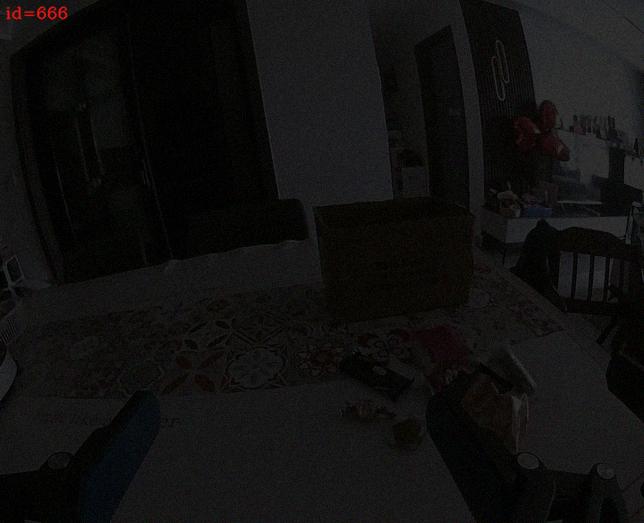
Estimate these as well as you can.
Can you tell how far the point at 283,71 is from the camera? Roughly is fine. About 5 feet from the camera.
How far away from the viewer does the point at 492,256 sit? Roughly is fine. The point at 492,256 sits about 8 feet away.
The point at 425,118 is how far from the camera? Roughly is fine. Somewhere near 11 feet.
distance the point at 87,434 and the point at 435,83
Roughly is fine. About 13 feet, straight-line.
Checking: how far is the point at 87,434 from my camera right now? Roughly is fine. The depth is 1 foot.
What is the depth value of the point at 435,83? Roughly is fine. Approximately 10 feet.
